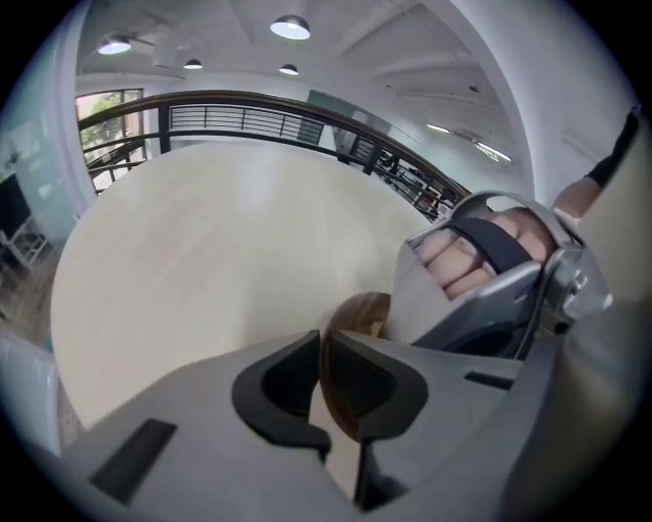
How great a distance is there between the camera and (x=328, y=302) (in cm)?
17.5

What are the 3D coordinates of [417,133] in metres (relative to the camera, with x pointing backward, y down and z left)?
(-4.712, -5.137, -3.826)

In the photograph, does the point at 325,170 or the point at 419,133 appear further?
the point at 419,133

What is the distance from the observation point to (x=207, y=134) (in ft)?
1.949

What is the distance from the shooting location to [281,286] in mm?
170

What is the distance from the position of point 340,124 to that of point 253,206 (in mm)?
858

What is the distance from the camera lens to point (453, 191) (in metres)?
1.218

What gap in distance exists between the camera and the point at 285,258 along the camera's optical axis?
0.650ft

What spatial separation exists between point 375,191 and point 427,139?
7674 mm

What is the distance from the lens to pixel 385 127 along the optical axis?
15.611 feet

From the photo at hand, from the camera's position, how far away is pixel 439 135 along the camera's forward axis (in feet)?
14.654

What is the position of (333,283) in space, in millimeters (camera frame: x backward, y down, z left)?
(-196, 34, -12)

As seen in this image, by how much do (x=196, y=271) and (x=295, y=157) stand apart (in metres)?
0.554

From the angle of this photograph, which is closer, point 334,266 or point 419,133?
point 334,266

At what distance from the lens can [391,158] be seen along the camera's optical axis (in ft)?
15.577

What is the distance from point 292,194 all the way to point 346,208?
0.426ft

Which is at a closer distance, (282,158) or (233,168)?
(233,168)
